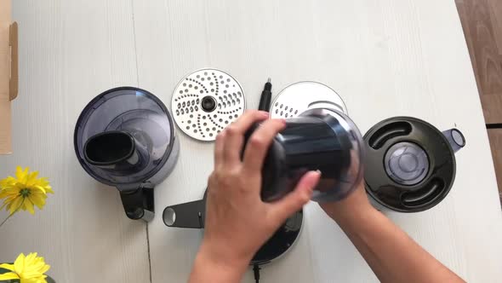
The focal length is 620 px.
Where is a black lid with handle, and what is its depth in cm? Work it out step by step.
Position in the image: (410, 163)
Edges: (365, 186), (463, 135)
Span in pixels = sqrt((463 - 365)^2 + (186 - 135)^2) = 110 px
Real span ≈ 20.5 cm
Depth = focal length * real span / span in pixels = 620 * 20.5 / 110 = 115.5 cm
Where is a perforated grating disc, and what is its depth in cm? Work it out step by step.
Position in the image: (207, 103)
Edges: (176, 124), (238, 83)
Span in pixels = sqrt((238 - 176)^2 + (124 - 83)^2) = 74 px
Real span ≈ 15.5 cm
Depth = focal length * real span / span in pixels = 620 * 15.5 / 74 = 129.9 cm
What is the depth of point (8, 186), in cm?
107.9
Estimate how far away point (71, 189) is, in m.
1.272
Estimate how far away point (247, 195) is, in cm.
95.0
